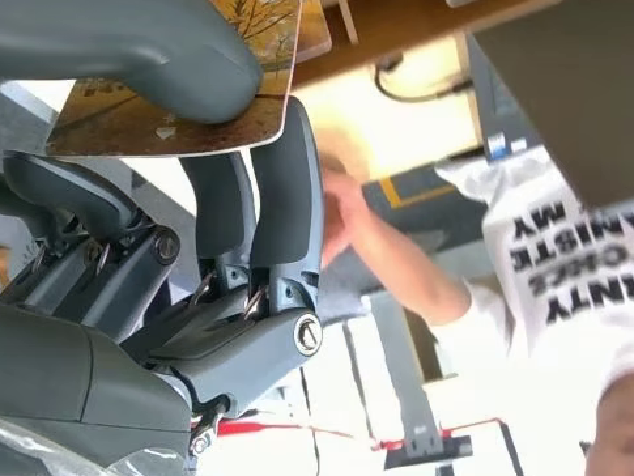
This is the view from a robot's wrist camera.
distance from camera to the spot at pixel (579, 181) (cm)? Round it. Reply in plain English. The spot at pixel (579, 181) sits about 27 centimeters away.
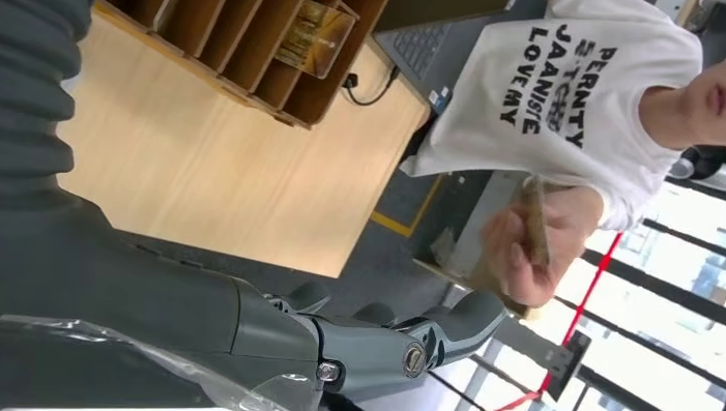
distance from camera to the spot at pixel (346, 120) (cm)? Round it. Reply in plain English. The spot at pixel (346, 120) sits about 60 centimeters away.
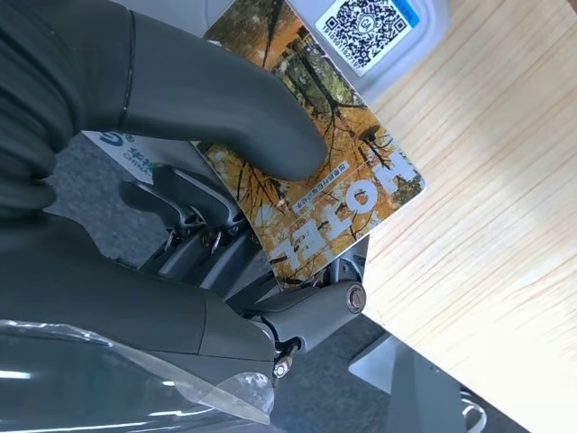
distance from camera to the spot at pixel (467, 66) (cm)? Round it. Reply in plain English. The spot at pixel (467, 66) sits about 15 centimeters away.
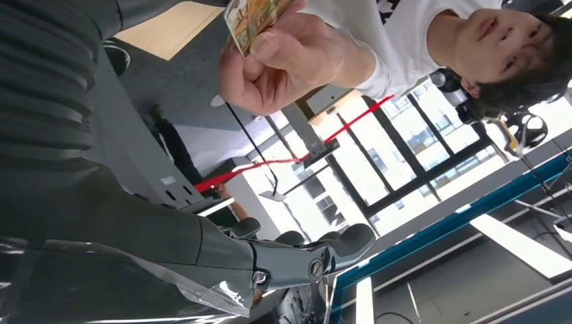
distance from camera to the spot at pixel (141, 194) (cm)? Round it. Reply in plain English. The spot at pixel (141, 194) sits about 103 centimeters away.
